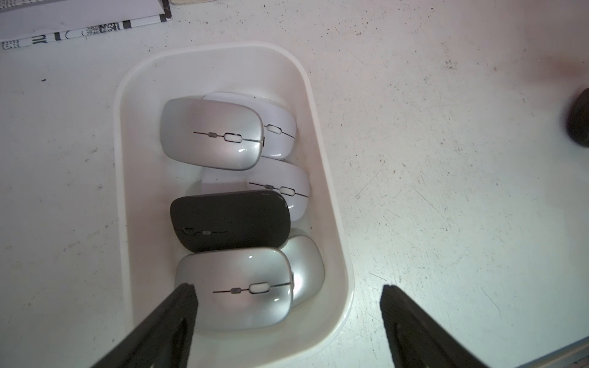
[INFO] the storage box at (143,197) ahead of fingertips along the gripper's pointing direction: 3.4 inches
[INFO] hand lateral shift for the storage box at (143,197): 5.0 inches left
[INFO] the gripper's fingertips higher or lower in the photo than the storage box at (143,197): lower
